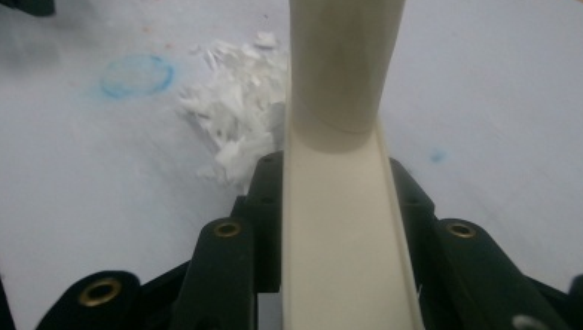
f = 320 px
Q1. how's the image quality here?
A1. It's a bit soft and hazy, with fairly dim, muted lighting.

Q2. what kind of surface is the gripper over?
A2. A pale, whitish-grey surface with a few blue marks on it.

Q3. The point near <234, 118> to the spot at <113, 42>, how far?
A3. about 5 inches

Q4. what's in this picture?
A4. A wrist-camera view of a cream-coloured cylindrical part and flat strip between dark gripper linkages, with a pile of shredded white material on a pale surface behind.

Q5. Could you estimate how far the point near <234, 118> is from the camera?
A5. about 8 inches

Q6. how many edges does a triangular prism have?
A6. nine

